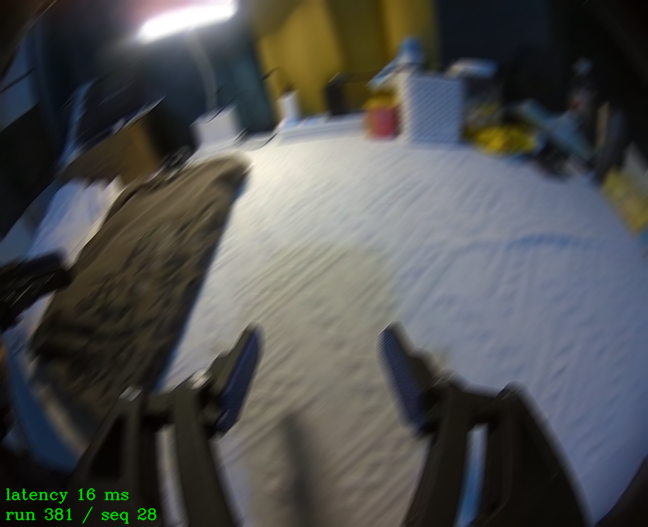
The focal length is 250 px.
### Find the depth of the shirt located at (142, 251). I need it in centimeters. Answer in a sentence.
The shirt located at (142, 251) sits about 20.9 cm away.

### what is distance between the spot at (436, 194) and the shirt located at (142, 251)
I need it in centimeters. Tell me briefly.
Somewhere around 31.1 cm.

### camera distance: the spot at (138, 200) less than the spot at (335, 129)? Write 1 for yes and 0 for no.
1

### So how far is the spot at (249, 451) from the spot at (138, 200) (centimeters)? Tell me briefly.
About 35.1 cm.

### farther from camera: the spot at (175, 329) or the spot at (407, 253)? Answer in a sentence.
The spot at (407, 253) is further away.

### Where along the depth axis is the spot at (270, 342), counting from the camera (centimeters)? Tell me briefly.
14.9 cm or so.

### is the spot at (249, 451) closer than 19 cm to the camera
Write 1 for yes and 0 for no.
1

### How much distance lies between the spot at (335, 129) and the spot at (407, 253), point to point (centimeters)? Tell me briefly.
About 31.5 cm.

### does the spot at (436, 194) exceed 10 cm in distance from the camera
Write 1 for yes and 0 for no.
1

